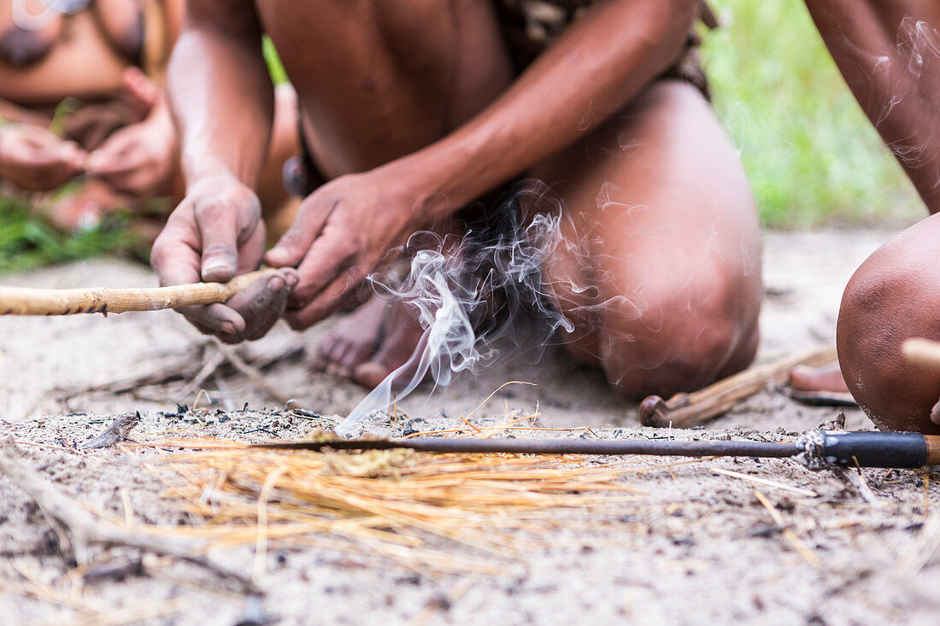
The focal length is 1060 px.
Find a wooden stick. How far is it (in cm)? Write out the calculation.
Location: (726, 390)
Edge pixels: (640, 422), (834, 351)
Span in pixels = sqrt((834 - 640)^2 + (422 - 351)^2) = 207 px
Real span: about 18.2 cm
Distance from the camera = focal length * real span / span in pixels = 1060 * 18.2 / 207 = 93.2 cm
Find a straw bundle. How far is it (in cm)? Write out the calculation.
Location: (393, 500)
Edge pixels: (167, 493), (633, 500)
Span in pixels = sqrt((633 - 167)^2 + (500 - 493)^2) = 466 px
Real span: about 29.2 cm
Distance from the camera = focal length * real span / span in pixels = 1060 * 29.2 / 466 = 66.4 cm
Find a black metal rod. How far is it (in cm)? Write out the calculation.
Location: (567, 448)
Edge pixels: (260, 445), (797, 448)
Span in pixels = sqrt((797 - 260)^2 + (448 - 445)^2) = 537 px
Real span: about 35.4 cm
Distance from the camera = focal length * real span / span in pixels = 1060 * 35.4 / 537 = 69.9 cm
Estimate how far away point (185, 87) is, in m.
1.049
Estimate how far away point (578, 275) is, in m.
0.988
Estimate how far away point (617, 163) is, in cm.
99.9
